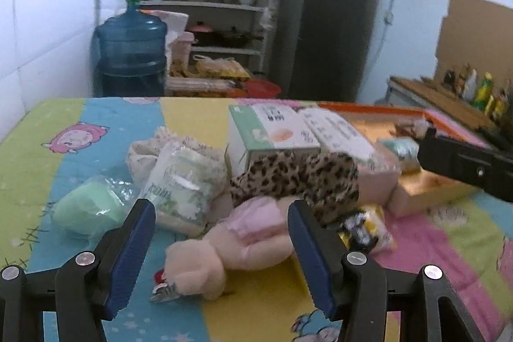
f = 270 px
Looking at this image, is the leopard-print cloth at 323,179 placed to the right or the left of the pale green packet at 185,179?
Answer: right
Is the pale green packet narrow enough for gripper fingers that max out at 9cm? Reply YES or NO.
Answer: YES
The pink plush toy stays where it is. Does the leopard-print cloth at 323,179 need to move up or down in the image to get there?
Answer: down
